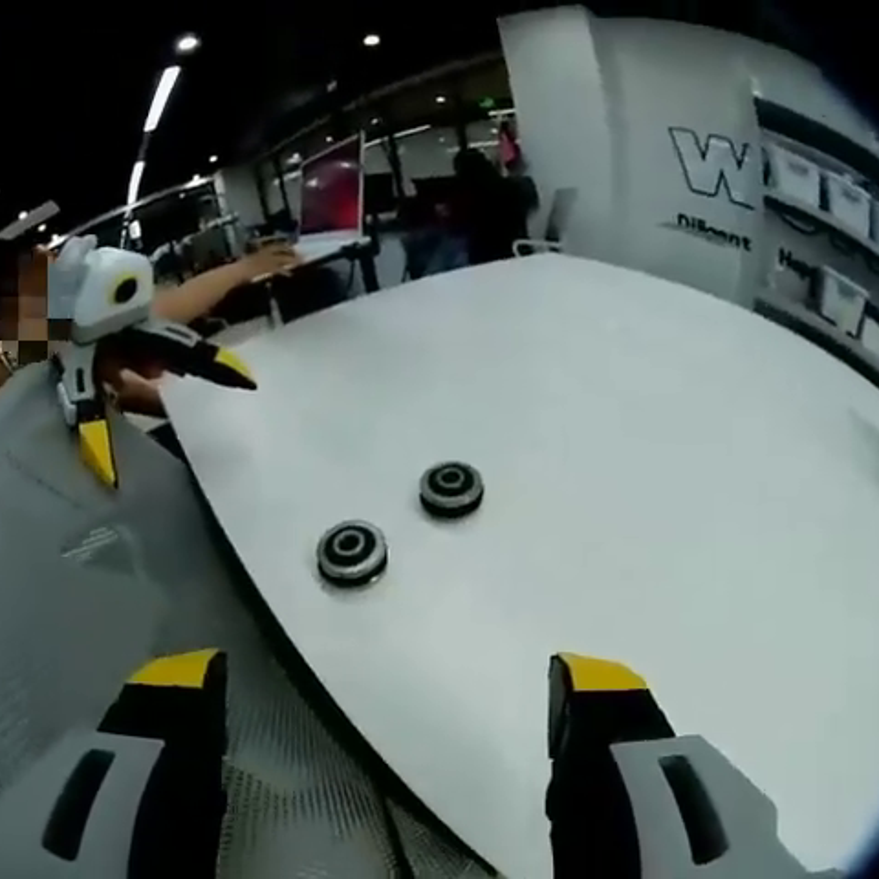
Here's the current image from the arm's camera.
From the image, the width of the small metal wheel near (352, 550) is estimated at 43 mm.
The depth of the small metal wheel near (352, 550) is 229 mm.
